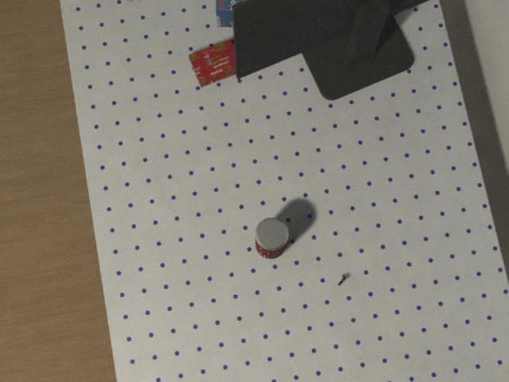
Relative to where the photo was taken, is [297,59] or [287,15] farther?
[297,59]

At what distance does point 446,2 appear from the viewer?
7.702 feet

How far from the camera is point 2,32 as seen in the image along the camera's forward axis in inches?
106.60

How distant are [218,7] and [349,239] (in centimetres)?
56.1

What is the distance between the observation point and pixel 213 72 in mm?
2008

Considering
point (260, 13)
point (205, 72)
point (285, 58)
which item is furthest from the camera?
point (205, 72)

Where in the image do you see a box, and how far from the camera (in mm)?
[214,63], 2013 mm

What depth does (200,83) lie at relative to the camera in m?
2.004

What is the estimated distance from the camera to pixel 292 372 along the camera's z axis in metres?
1.895

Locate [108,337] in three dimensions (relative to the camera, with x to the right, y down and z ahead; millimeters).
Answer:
(-394, 394, 2518)

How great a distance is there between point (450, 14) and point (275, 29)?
0.785m

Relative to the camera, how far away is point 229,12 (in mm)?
1976

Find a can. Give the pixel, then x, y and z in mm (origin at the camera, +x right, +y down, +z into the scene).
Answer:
(271,238), at (34, 93, 1831)

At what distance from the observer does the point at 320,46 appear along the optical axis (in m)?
2.037

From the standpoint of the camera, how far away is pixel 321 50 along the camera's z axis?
2.035 meters

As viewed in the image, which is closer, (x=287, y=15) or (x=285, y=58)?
(x=287, y=15)

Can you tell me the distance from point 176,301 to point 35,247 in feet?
2.573

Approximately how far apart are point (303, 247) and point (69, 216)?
35.00 inches

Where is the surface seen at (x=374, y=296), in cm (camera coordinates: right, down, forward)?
(24.7, 21.8, 192.9)
